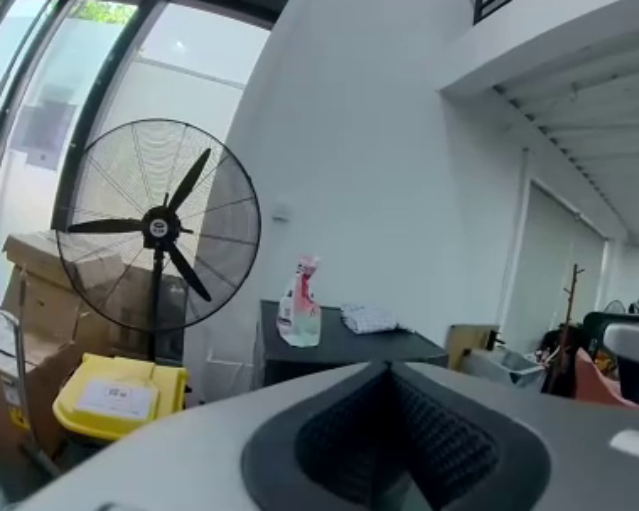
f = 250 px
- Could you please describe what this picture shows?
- The picture shows an indoor space with white walls and tall windows, where a large fan, cardboard boxes, a yellow bin and a dark cabinet with items on top stand behind a dark gripper-like part in the foreground.
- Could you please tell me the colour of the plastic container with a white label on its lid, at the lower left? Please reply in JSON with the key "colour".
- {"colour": "yellow"}
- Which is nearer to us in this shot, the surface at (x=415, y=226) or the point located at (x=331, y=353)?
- the point located at (x=331, y=353)
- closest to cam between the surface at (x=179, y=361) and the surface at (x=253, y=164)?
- the surface at (x=253, y=164)
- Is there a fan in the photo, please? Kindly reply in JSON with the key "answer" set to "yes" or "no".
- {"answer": "yes"}
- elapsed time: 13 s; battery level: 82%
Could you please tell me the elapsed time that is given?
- The elapsed time is 13 s.
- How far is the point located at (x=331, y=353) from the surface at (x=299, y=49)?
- 1.47 meters
